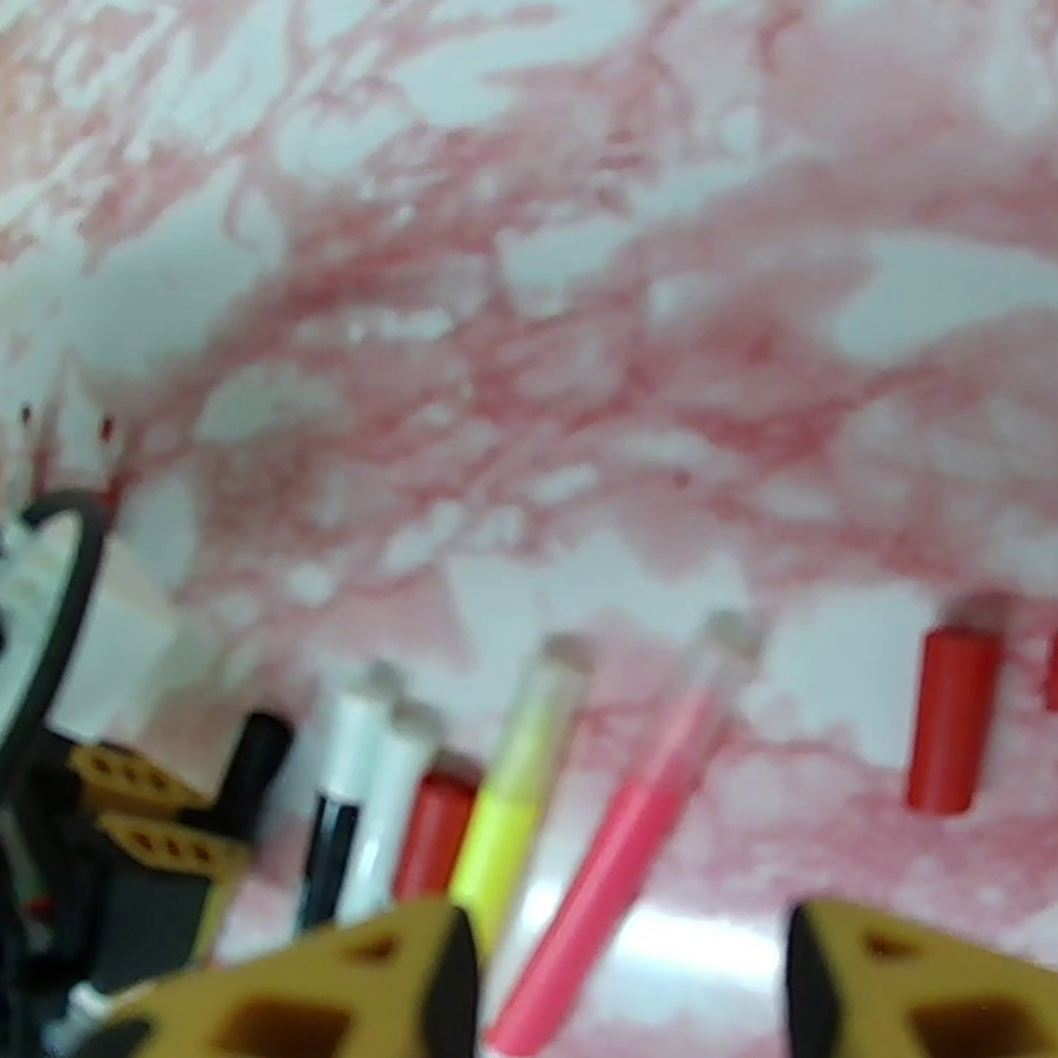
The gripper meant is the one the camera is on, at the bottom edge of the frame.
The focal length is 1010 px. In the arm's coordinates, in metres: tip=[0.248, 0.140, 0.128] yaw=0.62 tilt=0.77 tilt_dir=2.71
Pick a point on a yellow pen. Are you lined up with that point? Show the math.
Yellow pen: at (515, 794)
Where the gripper would land if lowered vertically: (895, 785)
Offset right in the picture ≈ -0.093 m
Offset up in the picture ≈ -0.006 m
Picture right, in the arm's axes = (cos(yaw), sin(yaw)) = (cos(0.62), sin(0.62)) = (0.814, 0.581)
Picture up, in the arm's axes = (-sin(yaw), cos(yaw)) = (-0.581, 0.814)
Move = offset right * picture right + offset up * picture up = -0.093 * (0.814, 0.581) + (-0.006) * (-0.581, 0.814) = (-0.072, -0.059) m
Goal = tip + move = (0.248, 0.140) + (-0.072, -0.059) = (0.176, 0.081) m
Distance to move = sqrt((-0.072)^2 + (-0.059)^2) = 0.093 m
Lined up (within 0.02 m)? 0.093 >= 0.02, so no
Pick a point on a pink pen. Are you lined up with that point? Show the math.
Pink pen: at (640, 817)
Where the gripper would land if lowered vertically: (895, 785)
Offset right in the picture ≈ -0.059 m
Offset up in the picture ≈ -0.010 m
Picture right, in the arm's axes = (cos(yaw), sin(yaw)) = (cos(0.62), sin(0.62)) = (0.814, 0.581)
Picture up, in the arm's axes = (-sin(yaw), cos(yaw)) = (-0.581, 0.814)
Move = offset right * picture right + offset up * picture up = -0.059 * (0.814, 0.581) + (-0.010) * (-0.581, 0.814) = (-0.042, -0.042) m
Goal = tip + move = (0.248, 0.140) + (-0.042, -0.042) = (0.206, 0.098) m
Distance to move = sqrt((-0.042)^2 + (-0.042)^2) = 0.059 m
Lined up (within 0.02 m)? 0.059 >= 0.02, so no
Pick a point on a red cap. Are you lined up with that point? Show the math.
Red cap: at (960, 657)
Where the gripper would land if lowered vertically: (895, 785)
Offset right in the picture ≈ 0.014 m
Offset up in the picture ≈ 0.027 m
Picture right, in the arm's axes = (cos(yaw), sin(yaw)) = (cos(0.62), sin(0.62)) = (0.814, 0.581)
Picture up, in the arm's axes = (-sin(yaw), cos(yaw)) = (-0.581, 0.814)
Move = offset right * picture right + offset up * picture up = 0.014 * (0.814, 0.581) + 0.027 * (-0.581, 0.814) = (-0.004, 0.030) m
Goal = tip + move = (0.248, 0.140) + (-0.004, 0.030) = (0.244, 0.170) m
Distance to move = sqrt((-0.004)^2 + 0.030^2) = 0.030 m
Lined up (within 0.02 m)? 0.030 >= 0.02, so no
